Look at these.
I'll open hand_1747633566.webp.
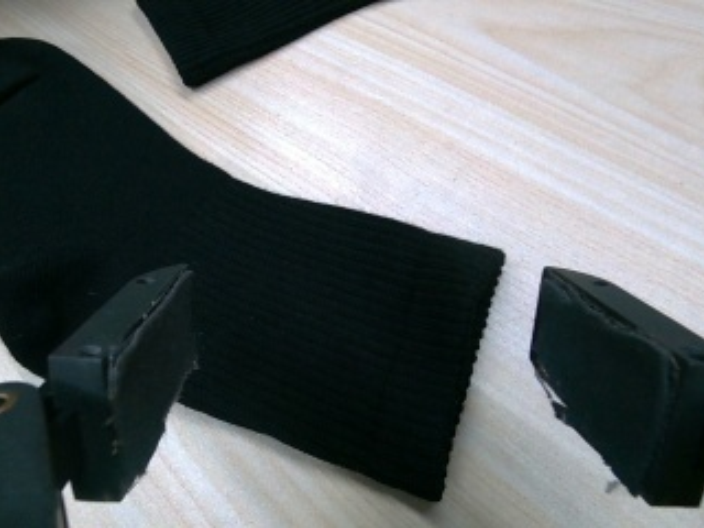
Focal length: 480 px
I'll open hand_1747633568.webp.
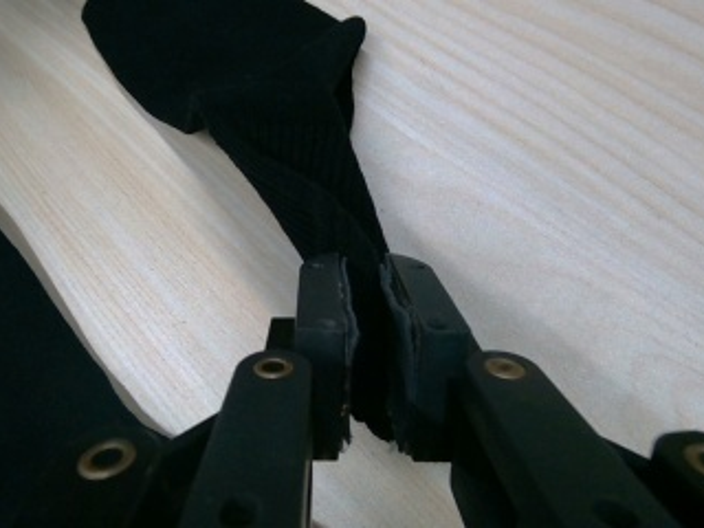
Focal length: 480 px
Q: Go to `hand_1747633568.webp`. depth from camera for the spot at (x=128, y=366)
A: Around 16.9 cm
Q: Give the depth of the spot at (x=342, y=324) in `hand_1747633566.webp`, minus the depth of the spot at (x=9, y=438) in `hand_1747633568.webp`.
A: -2.5 cm
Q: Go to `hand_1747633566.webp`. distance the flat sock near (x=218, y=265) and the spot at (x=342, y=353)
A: Around 5.0 cm
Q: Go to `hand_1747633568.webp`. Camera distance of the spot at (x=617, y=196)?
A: Around 16.4 cm
